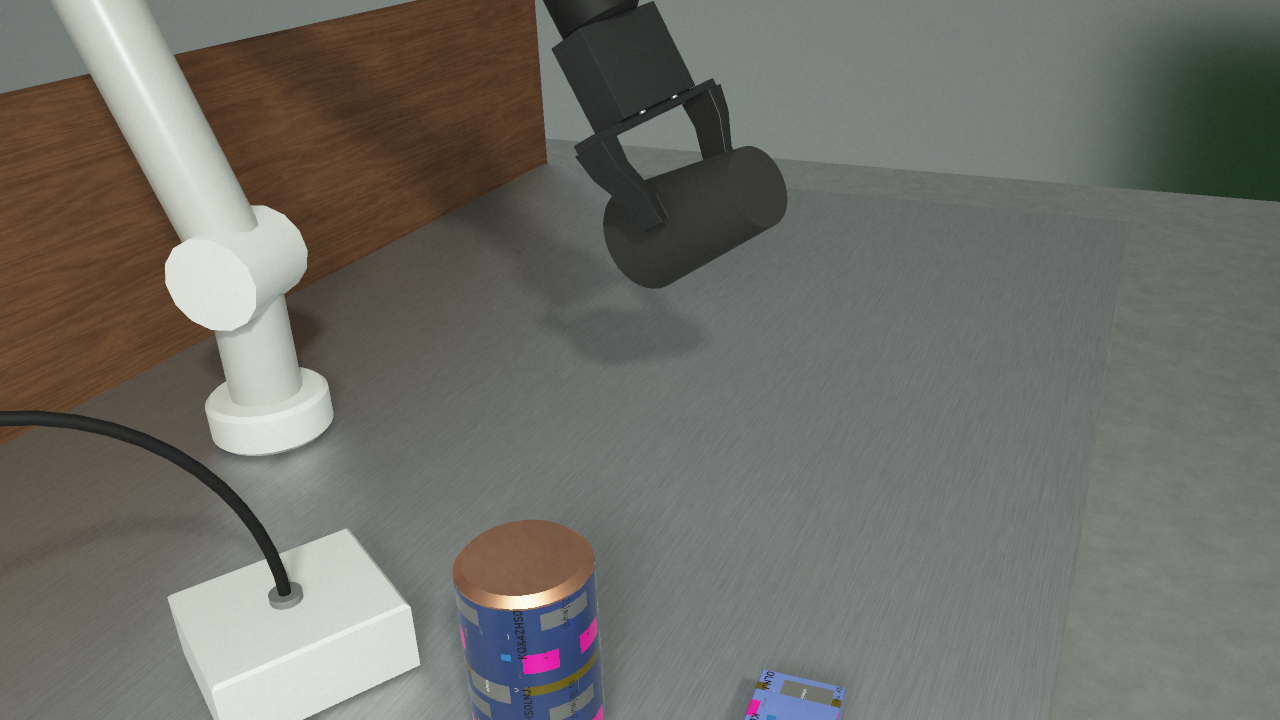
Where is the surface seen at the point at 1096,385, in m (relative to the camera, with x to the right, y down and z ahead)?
(0.380, 0.021, 0.865)

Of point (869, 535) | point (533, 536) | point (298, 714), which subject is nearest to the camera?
point (533, 536)

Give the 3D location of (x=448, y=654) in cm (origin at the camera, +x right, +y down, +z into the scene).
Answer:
(-11.1, 17.1, 60.2)

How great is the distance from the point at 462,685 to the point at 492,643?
12.9 cm

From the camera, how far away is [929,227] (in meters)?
1.230

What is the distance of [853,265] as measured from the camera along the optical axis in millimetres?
1129

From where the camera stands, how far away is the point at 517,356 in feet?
3.135

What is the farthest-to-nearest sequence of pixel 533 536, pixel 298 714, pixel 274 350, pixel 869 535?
pixel 274 350, pixel 869 535, pixel 298 714, pixel 533 536

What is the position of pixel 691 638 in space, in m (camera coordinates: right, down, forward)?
(0.030, 0.163, 0.607)

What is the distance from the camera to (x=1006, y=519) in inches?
27.60

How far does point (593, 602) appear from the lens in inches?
19.05

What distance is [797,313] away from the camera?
1.020m

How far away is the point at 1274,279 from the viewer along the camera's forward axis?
3407mm

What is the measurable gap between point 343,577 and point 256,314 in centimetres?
26.2

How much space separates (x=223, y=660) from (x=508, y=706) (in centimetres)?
16.5

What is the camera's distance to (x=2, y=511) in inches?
29.71

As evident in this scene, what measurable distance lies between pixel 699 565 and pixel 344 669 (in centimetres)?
22.7

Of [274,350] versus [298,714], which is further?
[274,350]

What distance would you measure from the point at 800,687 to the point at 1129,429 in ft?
7.756

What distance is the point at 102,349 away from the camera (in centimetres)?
91.3

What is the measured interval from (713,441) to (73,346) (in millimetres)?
551

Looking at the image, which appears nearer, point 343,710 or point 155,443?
point 155,443
